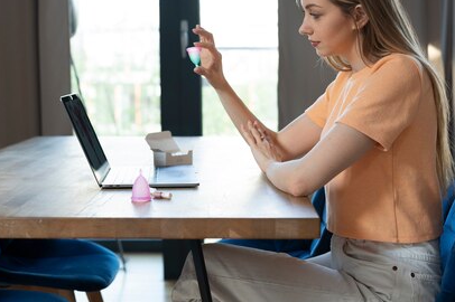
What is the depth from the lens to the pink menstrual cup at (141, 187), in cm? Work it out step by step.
Edge pixels: (139, 170), (139, 203)
Physical size across the view ~ 6.7 cm
Size in pixels = 203 - 170 = 33 px
Focal length ~ 760 px
Distance = focal length * physical size / size in pixels = 760 * 6.7 / 33 = 154.3 cm
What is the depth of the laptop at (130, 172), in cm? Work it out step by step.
Edge pixels: (61, 98), (199, 183)
Physical size across the view ~ 39.9 cm
Size in pixels = sqrt((199 - 61)**2 + (183 - 98)**2) = 162 px
Distance = focal length * physical size / size in pixels = 760 * 39.9 / 162 = 187.2 cm
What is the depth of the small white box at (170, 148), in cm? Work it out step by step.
Edge pixels: (150, 150), (192, 150)
Physical size across the view ~ 11.5 cm
Size in pixels = 192 - 150 = 42 px
Distance = focal length * physical size / size in pixels = 760 * 11.5 / 42 = 208.1 cm
